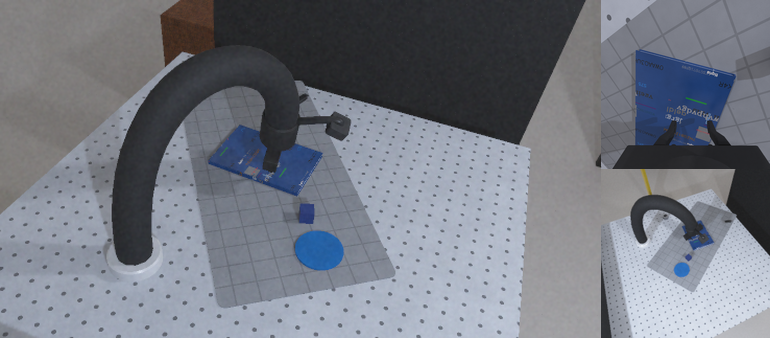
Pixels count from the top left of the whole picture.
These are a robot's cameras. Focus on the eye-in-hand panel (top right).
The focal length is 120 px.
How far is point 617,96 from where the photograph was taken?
0.23 m

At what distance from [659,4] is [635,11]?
36mm

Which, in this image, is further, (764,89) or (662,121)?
(662,121)

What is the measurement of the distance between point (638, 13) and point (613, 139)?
272mm

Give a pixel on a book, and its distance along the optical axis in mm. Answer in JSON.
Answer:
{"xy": [677, 99], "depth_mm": 183}

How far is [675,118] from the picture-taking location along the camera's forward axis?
7.80 inches

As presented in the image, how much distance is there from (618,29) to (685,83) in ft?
0.41

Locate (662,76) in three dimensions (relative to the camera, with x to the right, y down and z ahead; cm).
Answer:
(-3.3, -1.1, 17.4)

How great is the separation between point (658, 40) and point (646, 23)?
0.087ft

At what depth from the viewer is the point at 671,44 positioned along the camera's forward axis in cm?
16.3

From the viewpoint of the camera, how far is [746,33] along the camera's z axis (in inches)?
5.31

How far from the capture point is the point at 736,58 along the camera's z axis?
148 millimetres

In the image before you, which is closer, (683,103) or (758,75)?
(758,75)

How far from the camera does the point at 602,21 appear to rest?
17.9cm

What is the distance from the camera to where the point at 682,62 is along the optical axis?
15.9cm

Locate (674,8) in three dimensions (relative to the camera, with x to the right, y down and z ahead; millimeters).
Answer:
(-13, -90, 145)

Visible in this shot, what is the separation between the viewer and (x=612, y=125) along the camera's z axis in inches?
10.46

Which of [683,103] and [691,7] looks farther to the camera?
[683,103]
